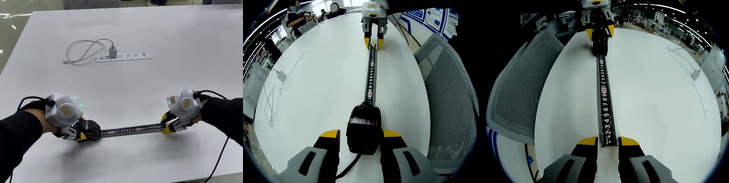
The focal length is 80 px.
Input: Depth to the blade seen at (604, 103), please.
[A] 23cm
[B] 10cm
[C] 15cm
Output: C
Input: camera to the surface at (602, 28) longer than camera to the surface at (610, 141)?
[A] No
[B] Yes
Output: B
Input: what is distance of the surface at (666, 97) to the camera
[A] 4cm
[B] 16cm
[C] 8cm
Output: B
Input: Taking the surface at (674, 94) as the reference, how far behind it is the surface at (596, 59) in depth?
[A] 6cm
[B] 9cm
Output: A
